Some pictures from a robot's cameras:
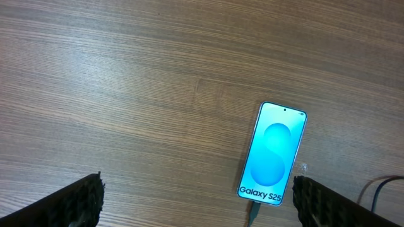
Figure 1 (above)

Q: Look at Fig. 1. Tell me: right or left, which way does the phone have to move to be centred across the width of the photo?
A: left
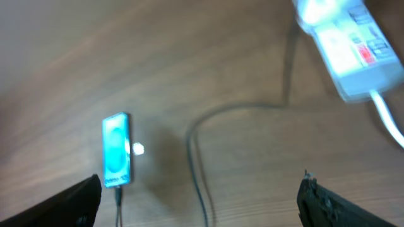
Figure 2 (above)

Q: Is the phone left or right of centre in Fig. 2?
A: left
